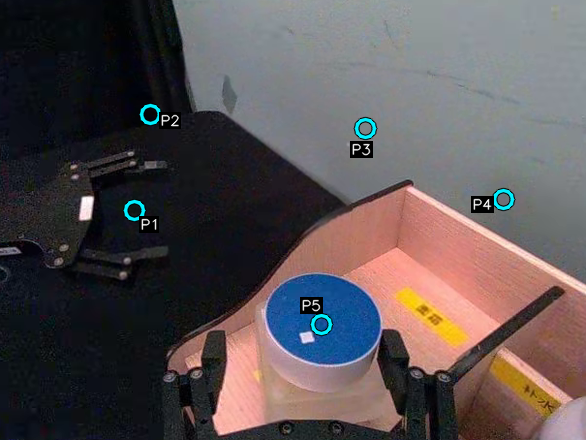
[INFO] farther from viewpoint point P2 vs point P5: point P2
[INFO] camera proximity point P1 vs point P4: point P4
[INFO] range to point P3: 40.9cm
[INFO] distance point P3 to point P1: 31.3cm
